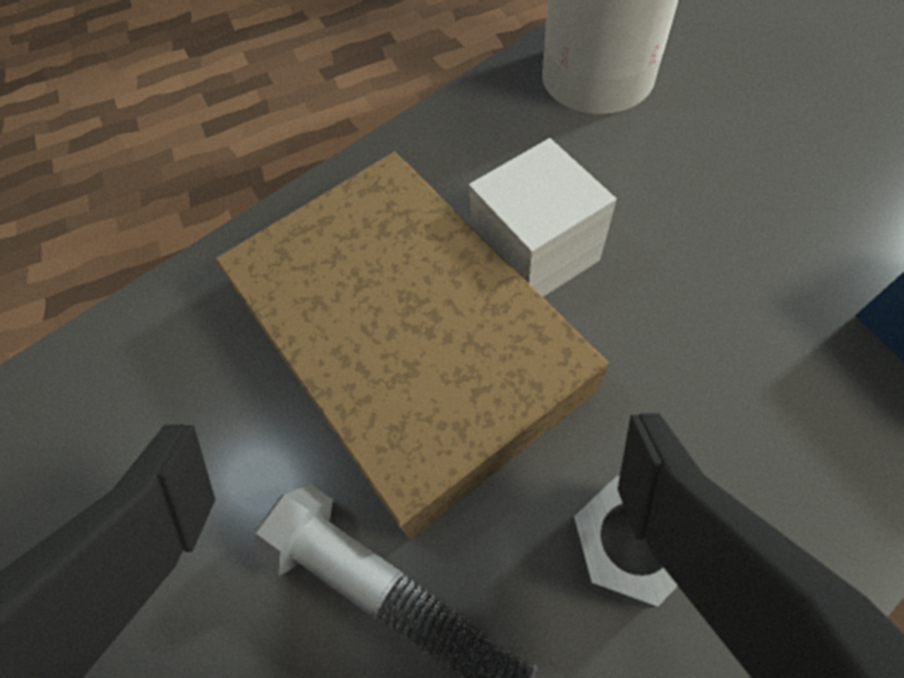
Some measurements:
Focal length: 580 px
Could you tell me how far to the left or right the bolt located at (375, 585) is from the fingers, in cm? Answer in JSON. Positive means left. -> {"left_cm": 1.0}
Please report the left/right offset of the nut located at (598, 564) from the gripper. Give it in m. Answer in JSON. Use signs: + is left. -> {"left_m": -0.041}
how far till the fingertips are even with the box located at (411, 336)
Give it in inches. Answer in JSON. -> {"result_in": 1.5}
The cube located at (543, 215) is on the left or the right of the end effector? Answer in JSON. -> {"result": "right"}
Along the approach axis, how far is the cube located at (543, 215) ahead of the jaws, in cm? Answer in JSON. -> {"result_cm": 5.9}
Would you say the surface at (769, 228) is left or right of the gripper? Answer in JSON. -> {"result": "right"}
